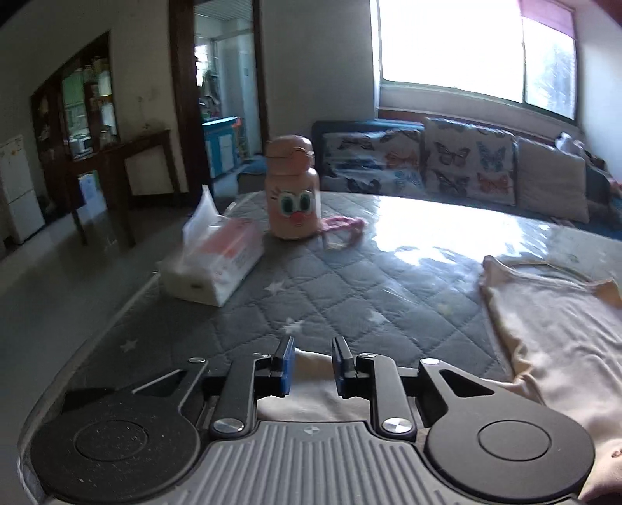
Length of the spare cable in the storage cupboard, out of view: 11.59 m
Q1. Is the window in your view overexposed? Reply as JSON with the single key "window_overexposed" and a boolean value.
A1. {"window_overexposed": true}

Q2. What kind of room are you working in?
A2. You are in what looks like a living room, with a sofa under a window.

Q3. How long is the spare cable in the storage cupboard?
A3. The spare cable is 11.59 m long.

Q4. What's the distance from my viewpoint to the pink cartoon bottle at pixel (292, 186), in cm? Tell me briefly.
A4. Looking through the camera, the pink cartoon bottle at pixel (292, 186) is about 39.1 centimetres away.

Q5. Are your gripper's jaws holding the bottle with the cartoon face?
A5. No, they aren't.

